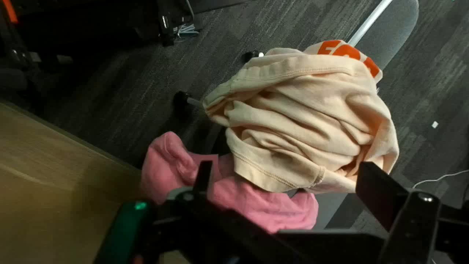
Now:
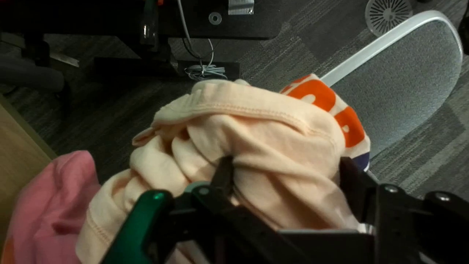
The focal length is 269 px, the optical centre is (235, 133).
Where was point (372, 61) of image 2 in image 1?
[373, 25]
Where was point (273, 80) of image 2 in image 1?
[232, 22]
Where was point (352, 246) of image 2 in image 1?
on the gripper
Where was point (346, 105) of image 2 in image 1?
[366, 57]
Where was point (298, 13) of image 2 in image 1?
out of view
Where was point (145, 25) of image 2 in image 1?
[162, 17]
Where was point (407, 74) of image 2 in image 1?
[392, 28]
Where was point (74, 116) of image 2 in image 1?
[50, 109]
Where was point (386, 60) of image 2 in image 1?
[380, 22]
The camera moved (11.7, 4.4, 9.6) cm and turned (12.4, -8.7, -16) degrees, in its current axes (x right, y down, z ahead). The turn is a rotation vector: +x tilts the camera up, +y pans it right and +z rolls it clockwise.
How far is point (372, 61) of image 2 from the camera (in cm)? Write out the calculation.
Match in image 1: (373, 25)
Lens distortion: small
With the camera's turn undone = (373, 25) rotated by (-12.4, 8.7, 16) degrees = (439, 129)
Parallax in y = 129 - 61 = 68 px
Pixels from centre = 129 - 133 = -4 px
Depth = (focal length × move down - pixels from centre × move ahead) / parallax = (269 × 4.4 - (-4) × 9.6) / 68 = (1183.6 - (-38.4)) / 68 = 1222 / 68 = 18.0 cm
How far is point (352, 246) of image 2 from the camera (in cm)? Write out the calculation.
Match in image 1: it moves with the camera, so can't triangulate
Estimated depth ≈ 8.9 cm
